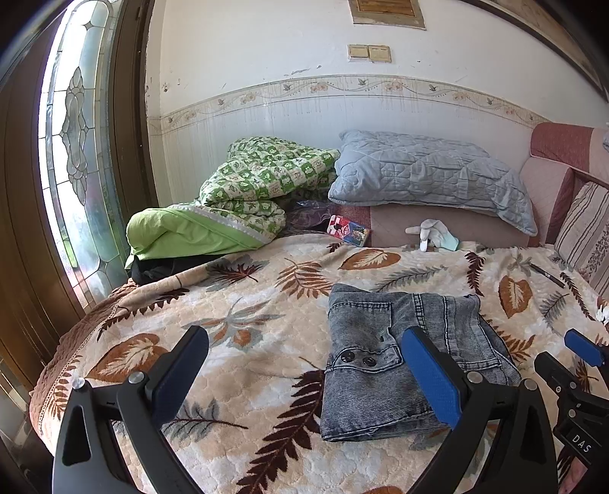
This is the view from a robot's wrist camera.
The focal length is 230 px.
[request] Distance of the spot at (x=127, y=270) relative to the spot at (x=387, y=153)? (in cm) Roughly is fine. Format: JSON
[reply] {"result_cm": 82}
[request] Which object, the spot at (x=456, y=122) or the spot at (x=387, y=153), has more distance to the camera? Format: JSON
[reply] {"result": "spot at (x=456, y=122)"}
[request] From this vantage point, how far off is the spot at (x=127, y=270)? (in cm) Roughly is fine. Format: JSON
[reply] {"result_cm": 57}
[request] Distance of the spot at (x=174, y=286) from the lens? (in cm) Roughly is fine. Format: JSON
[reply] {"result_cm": 46}
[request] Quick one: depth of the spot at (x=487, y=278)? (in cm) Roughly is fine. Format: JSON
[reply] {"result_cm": 42}
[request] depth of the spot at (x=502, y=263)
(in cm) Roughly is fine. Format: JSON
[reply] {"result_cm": 45}
